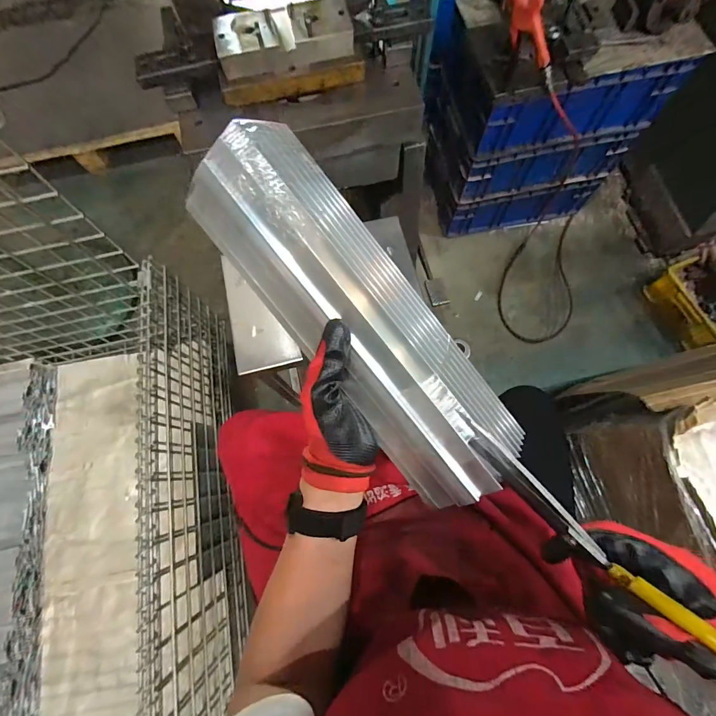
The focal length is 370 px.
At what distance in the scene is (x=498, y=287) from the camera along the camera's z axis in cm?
119.4

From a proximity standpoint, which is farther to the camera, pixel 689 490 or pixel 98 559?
pixel 98 559

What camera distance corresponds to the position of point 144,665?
521mm

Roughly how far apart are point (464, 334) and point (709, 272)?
71.5cm

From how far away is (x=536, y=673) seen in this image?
21.4 cm

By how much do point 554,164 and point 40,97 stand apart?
158.9cm

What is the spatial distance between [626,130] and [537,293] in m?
0.455

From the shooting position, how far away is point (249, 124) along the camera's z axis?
0.269 metres

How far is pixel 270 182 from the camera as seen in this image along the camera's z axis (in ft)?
0.855

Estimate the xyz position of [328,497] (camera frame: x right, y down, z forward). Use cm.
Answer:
(-2.5, 11.6, 30.7)

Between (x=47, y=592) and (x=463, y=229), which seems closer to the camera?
(x=47, y=592)

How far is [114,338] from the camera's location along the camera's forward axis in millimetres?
983

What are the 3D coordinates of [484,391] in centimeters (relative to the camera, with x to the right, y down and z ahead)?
(10.6, 2.8, 31.0)

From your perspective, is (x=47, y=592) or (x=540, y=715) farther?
(x=47, y=592)

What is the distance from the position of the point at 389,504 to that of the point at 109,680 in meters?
0.836

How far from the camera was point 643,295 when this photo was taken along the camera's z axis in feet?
3.780

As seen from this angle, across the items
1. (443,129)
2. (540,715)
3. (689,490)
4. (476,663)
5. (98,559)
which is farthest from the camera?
(443,129)

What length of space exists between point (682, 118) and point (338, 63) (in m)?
1.085

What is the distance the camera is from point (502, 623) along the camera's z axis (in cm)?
24.8

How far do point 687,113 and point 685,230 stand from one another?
0.315 m

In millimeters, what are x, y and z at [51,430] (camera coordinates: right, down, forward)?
(-800, 190, 963)

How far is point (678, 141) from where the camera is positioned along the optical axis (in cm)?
105.3

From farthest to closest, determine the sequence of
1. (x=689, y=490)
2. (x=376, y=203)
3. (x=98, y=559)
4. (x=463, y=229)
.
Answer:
(x=463, y=229) → (x=98, y=559) → (x=376, y=203) → (x=689, y=490)
